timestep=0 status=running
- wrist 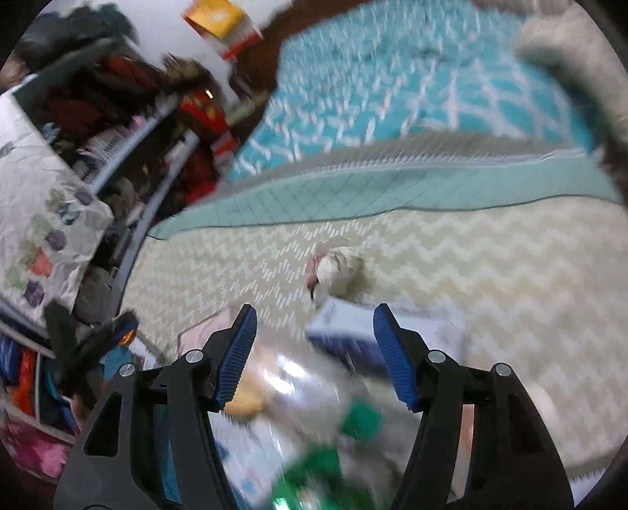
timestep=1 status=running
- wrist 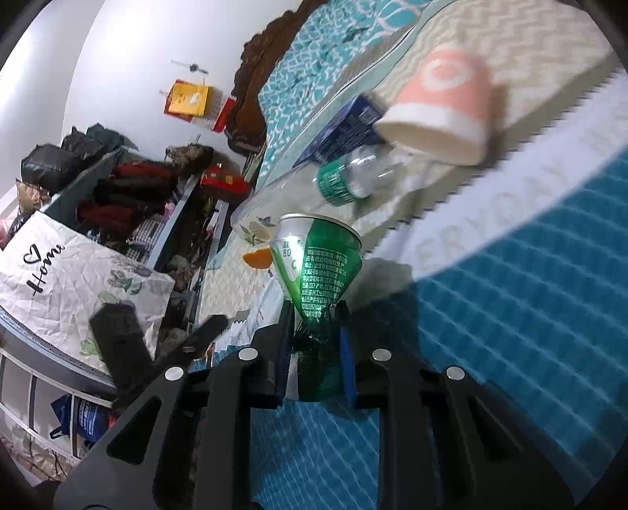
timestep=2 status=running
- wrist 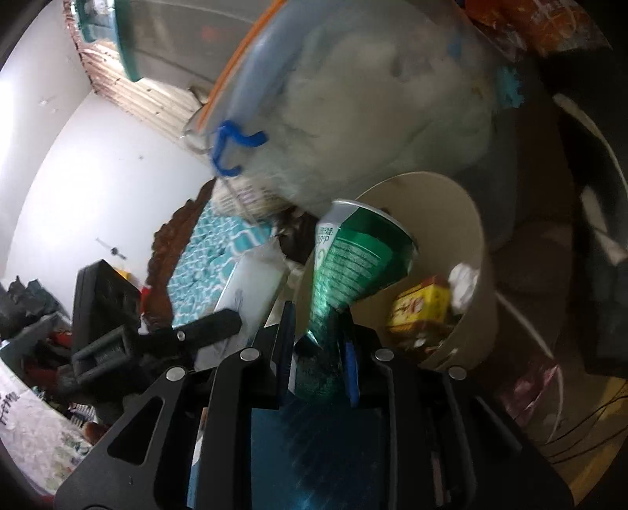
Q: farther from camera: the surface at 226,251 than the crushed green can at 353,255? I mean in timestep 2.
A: Yes
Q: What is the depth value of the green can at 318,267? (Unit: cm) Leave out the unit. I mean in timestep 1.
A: 11.5
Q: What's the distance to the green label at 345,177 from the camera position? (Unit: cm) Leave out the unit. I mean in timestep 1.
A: 17.1
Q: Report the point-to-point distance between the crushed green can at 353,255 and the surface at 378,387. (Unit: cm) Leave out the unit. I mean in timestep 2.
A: 5.3
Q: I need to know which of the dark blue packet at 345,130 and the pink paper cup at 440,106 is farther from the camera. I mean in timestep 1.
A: dark blue packet
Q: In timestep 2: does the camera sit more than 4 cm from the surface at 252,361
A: Yes
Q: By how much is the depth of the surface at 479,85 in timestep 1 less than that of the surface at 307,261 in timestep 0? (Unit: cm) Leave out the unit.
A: 23.7
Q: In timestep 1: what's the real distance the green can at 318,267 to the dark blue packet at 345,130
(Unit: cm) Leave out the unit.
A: 13.4
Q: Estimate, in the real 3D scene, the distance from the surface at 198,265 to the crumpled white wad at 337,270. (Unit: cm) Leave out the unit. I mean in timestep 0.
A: 33.7
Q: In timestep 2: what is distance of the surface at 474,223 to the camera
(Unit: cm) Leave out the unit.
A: 15.0
